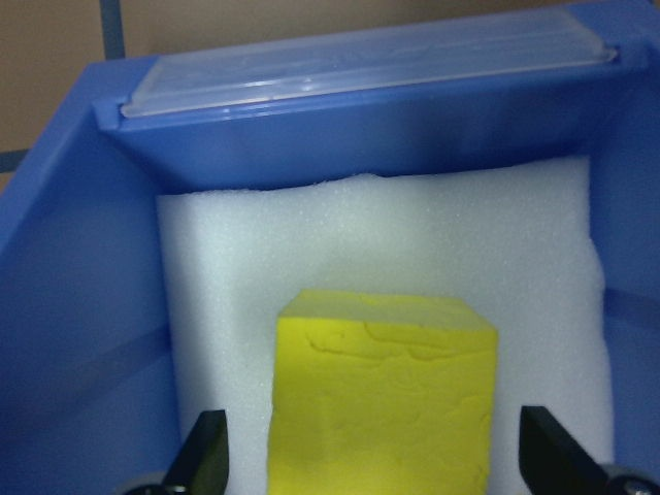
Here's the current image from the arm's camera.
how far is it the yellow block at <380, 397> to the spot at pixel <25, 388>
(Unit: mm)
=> 90
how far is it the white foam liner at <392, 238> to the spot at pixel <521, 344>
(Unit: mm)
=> 65
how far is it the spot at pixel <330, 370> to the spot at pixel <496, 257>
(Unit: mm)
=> 90
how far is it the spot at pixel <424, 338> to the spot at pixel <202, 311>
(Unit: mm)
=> 103
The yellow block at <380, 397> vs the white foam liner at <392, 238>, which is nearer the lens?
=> yellow block
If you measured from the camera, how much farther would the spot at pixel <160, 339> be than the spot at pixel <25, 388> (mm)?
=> 69
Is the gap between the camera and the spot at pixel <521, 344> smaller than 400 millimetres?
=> yes
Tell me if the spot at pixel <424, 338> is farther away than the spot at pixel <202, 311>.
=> no
